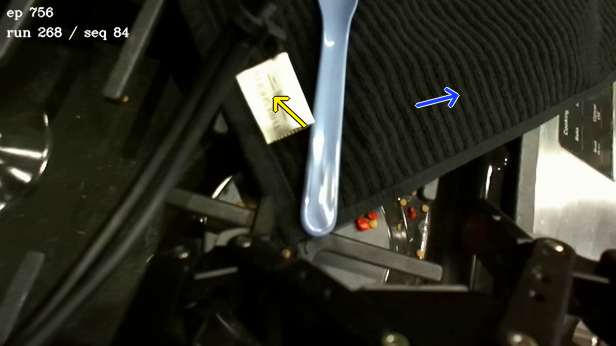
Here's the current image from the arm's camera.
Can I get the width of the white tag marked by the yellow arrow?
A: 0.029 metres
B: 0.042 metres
A
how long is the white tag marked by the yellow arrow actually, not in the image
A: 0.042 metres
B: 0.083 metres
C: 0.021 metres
A
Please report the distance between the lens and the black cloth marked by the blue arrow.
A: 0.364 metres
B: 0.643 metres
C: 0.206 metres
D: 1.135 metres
C
